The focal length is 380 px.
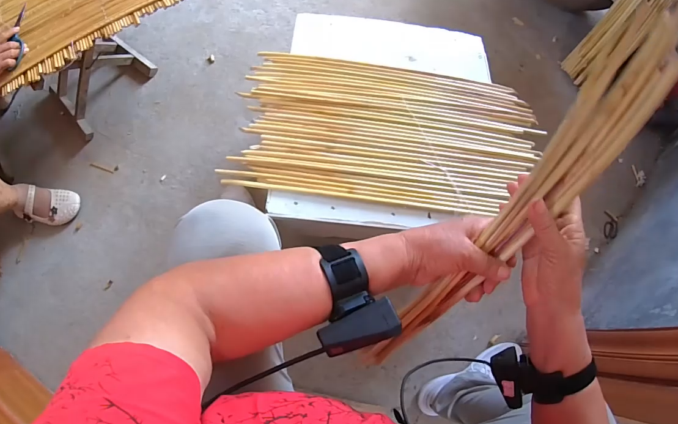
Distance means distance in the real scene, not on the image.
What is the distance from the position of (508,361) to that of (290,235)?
0.63m

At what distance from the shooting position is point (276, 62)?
64.7cm

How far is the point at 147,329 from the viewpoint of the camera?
0.23 metres

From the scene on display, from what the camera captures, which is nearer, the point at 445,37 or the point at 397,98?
the point at 397,98

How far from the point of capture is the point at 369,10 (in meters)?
1.01

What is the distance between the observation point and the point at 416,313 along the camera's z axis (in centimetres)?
38.9

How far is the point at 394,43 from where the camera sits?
0.70 meters

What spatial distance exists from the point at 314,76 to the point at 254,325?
1.608 ft

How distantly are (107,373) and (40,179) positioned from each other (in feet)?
3.13

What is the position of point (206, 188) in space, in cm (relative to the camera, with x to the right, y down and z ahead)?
(-31.0, -5.5, 84.3)

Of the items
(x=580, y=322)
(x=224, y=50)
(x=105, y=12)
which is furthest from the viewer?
(x=224, y=50)

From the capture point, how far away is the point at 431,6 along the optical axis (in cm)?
104.2

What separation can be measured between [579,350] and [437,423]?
0.56 m

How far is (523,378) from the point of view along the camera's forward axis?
33.2 centimetres

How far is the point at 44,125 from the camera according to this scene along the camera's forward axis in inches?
33.62

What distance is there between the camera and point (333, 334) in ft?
1.02

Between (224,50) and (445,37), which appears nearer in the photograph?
(445,37)

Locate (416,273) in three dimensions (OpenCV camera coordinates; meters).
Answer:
(0.073, 0.058, 0.348)

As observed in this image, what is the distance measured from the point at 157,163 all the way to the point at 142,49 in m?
0.39

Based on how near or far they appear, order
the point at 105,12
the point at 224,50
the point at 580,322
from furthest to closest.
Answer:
1. the point at 224,50
2. the point at 105,12
3. the point at 580,322

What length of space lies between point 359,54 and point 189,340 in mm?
601

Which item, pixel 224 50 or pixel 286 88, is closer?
pixel 286 88

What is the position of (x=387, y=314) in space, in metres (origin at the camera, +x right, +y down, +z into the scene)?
(0.043, 0.088, 0.315)
